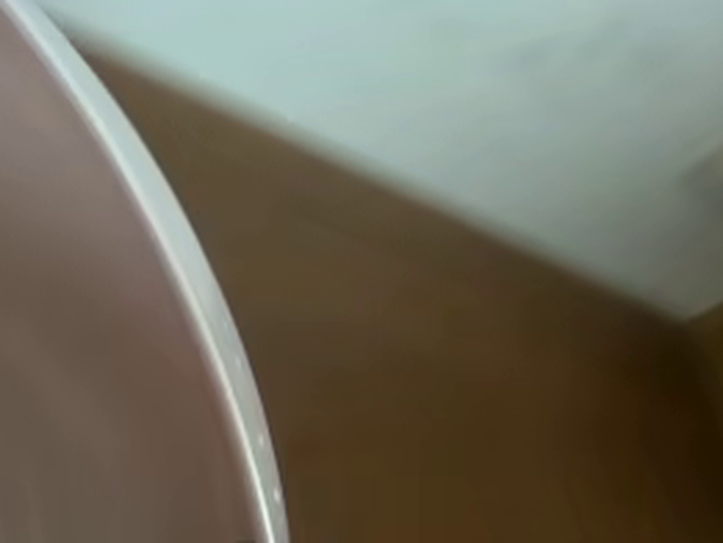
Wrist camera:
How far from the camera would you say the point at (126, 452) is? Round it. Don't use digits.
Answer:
ten centimetres
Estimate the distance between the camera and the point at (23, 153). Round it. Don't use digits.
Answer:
ten centimetres
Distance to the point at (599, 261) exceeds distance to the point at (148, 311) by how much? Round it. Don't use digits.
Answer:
seventy-three centimetres
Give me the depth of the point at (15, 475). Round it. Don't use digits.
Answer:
eleven centimetres
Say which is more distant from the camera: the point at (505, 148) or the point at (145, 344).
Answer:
the point at (505, 148)
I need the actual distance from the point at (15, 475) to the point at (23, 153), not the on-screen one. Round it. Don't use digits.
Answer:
four centimetres
